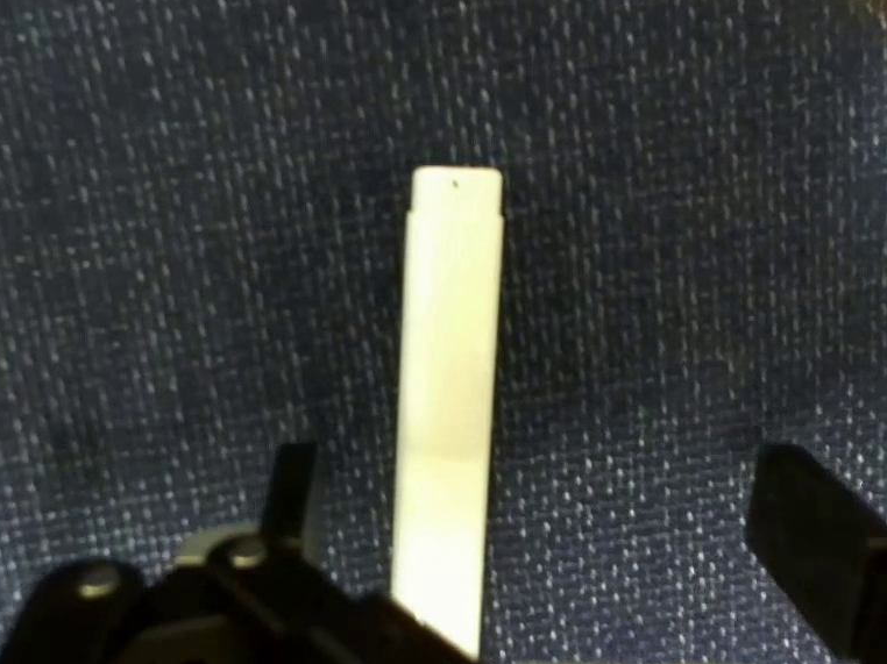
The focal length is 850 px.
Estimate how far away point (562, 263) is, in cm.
15.5
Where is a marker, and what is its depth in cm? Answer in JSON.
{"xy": [448, 402], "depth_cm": 15.1}
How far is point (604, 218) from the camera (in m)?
0.154
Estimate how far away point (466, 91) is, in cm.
14.6
